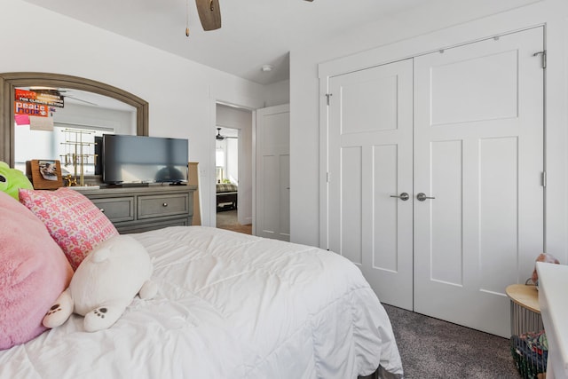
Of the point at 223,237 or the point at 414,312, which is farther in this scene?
the point at 414,312

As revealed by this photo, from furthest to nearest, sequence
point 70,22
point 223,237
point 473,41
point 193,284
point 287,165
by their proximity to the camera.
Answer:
point 287,165 > point 70,22 > point 473,41 > point 223,237 > point 193,284

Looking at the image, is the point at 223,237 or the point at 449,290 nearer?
the point at 223,237

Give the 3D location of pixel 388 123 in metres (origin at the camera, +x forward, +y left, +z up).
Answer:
(2.56, -0.94, 0.59)

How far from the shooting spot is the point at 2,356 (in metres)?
0.62

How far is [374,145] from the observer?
2639 millimetres

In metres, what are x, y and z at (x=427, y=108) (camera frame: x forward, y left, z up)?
(2.34, -1.18, 0.67)

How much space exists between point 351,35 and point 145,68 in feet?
7.24

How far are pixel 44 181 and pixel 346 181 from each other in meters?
2.67

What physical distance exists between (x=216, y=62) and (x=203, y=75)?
248mm

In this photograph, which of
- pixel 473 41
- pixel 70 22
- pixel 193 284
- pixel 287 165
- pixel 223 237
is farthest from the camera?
pixel 287 165

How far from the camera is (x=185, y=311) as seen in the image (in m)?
0.84

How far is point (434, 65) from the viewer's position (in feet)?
7.53

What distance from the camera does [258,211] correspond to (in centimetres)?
445

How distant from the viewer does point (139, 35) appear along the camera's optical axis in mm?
2871

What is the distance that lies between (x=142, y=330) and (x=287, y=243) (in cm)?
98

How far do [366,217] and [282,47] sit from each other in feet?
6.78

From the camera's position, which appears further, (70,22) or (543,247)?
(70,22)

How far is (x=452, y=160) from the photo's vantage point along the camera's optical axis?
7.36ft

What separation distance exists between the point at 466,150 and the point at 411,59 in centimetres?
89

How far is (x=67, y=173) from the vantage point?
8.46 ft

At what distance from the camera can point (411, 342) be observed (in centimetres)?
197

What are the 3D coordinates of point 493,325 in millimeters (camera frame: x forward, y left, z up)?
(2076, -1541, -997)
